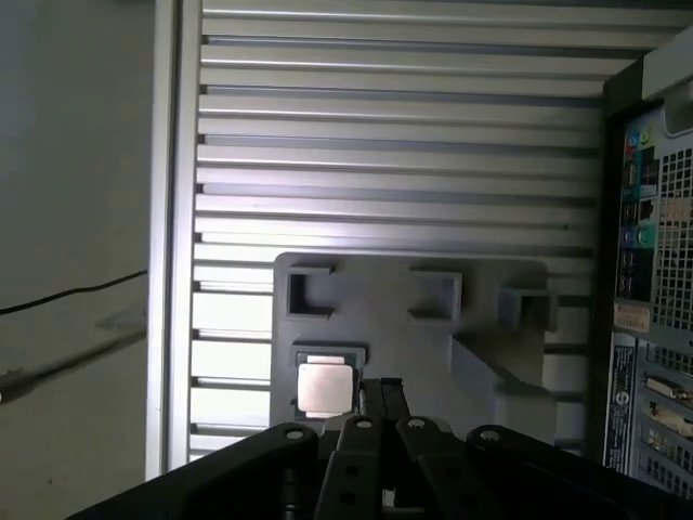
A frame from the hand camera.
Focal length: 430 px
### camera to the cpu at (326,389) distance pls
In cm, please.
About 33 cm from the camera.

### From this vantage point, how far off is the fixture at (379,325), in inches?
Maybe 13 in.

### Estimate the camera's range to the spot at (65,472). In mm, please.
Depth: 1225 mm.

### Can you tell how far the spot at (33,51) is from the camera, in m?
About 1.17 m.

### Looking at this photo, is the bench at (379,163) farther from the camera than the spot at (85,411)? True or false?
False

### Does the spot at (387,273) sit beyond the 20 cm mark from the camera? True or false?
True

